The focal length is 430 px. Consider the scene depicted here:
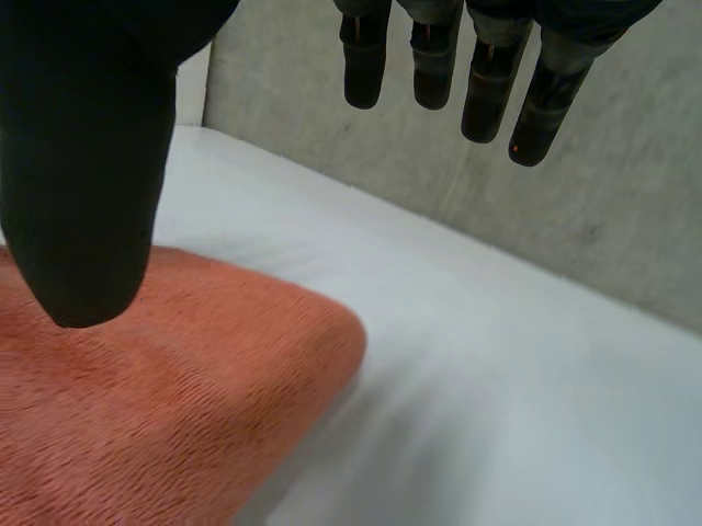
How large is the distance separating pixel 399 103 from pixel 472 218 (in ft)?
0.72

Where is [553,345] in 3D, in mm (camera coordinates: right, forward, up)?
(196, 408, -82)

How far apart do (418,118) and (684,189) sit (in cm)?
37.0

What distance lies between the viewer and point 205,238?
0.42 m

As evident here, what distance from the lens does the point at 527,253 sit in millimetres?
643

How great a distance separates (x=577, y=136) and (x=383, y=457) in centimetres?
52.5

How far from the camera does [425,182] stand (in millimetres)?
707

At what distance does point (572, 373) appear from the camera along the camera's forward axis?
36.8 centimetres

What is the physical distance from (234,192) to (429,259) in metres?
0.27

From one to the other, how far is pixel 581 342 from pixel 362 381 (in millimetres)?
268

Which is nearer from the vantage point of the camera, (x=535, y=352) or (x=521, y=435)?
(x=521, y=435)

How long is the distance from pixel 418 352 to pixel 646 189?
42.2 centimetres

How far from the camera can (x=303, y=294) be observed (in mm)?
283

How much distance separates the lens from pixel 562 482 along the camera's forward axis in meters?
0.25

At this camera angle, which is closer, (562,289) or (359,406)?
(359,406)

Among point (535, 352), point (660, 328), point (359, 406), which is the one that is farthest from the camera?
point (660, 328)

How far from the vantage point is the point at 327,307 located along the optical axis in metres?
0.28

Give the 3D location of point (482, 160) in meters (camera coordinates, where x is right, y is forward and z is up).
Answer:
(0.203, 0.651, 0.149)

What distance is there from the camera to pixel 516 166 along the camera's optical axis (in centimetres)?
62.6

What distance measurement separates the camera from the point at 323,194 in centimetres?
67.8

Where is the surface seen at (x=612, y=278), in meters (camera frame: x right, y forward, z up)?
(0.364, 0.589, -0.027)

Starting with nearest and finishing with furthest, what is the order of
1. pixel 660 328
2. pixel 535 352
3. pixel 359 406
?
pixel 359 406
pixel 535 352
pixel 660 328

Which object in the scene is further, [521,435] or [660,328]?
[660,328]
